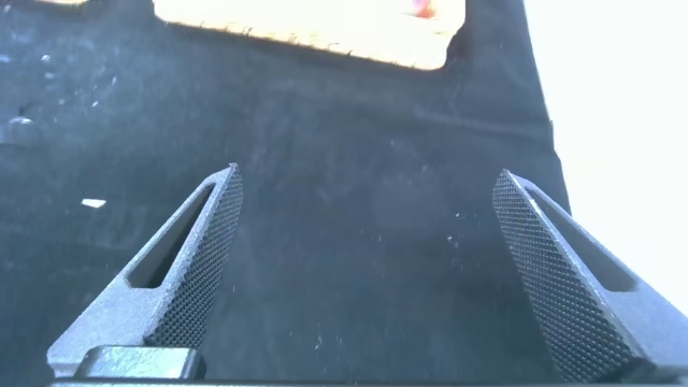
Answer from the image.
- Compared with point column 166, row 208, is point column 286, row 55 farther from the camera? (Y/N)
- Y.
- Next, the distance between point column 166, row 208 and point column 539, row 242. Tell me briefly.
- Approximately 33.1 cm.
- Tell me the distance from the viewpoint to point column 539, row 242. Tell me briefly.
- About 10.2 cm.
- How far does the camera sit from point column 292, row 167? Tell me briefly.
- About 37.5 cm.
